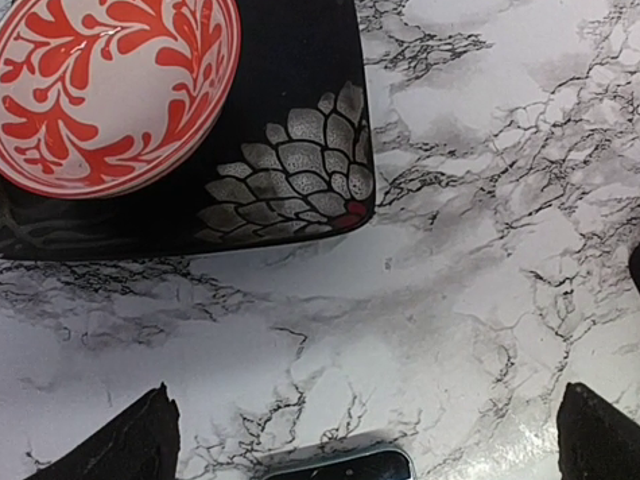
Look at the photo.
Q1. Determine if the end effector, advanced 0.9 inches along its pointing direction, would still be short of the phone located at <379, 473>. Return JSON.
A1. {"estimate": true}

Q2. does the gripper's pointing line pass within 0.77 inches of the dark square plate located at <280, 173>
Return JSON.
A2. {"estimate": false}

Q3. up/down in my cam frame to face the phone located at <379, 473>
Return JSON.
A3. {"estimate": "down"}

